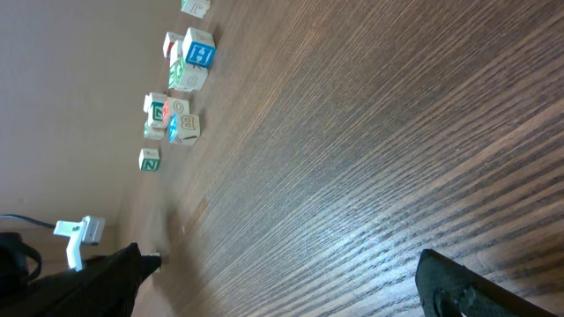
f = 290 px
Q1. Assuming the blue-faced cube at (198, 45) stays put, should the horse cube at (182, 129) be carried down or up in the picture to reach it?
A1. up

Q2. The blue-faced cube at (198, 45) right of hand? Yes or no?
A2. no

Q3. In what sideways direction, relative to this photo, does the horse cube at (182, 129) have to be moved to line up with the gripper?
A3. right

Q4. Would moving the gripper ahead by 20 centimeters leave its fingertips short of the blue-faced cube at (198, 45)? Yes or no?
A4. yes

